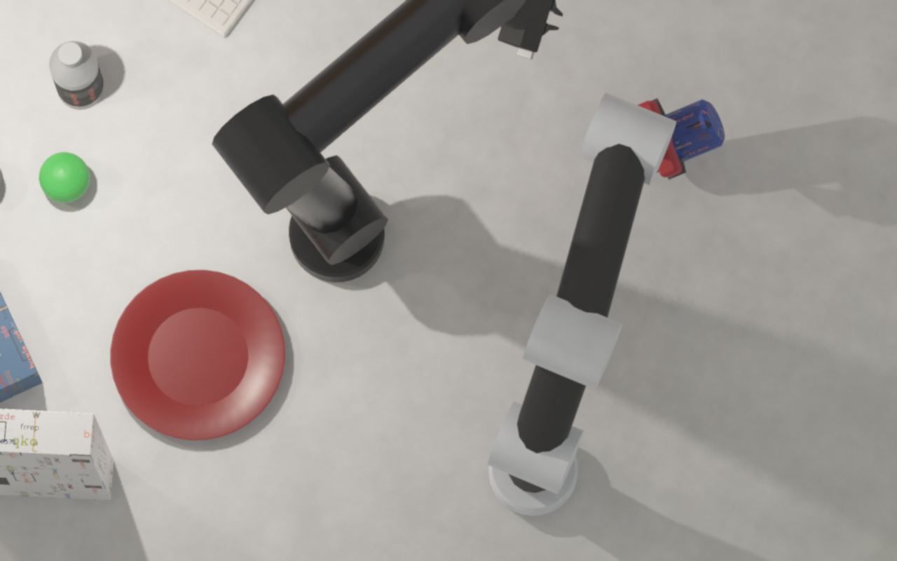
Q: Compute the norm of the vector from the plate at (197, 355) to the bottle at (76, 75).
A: Looks like 0.39 m.
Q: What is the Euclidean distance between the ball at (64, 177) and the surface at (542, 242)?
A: I'd say 0.63 m.
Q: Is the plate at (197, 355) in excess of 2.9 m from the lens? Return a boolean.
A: true
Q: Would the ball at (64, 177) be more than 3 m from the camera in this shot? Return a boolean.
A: true
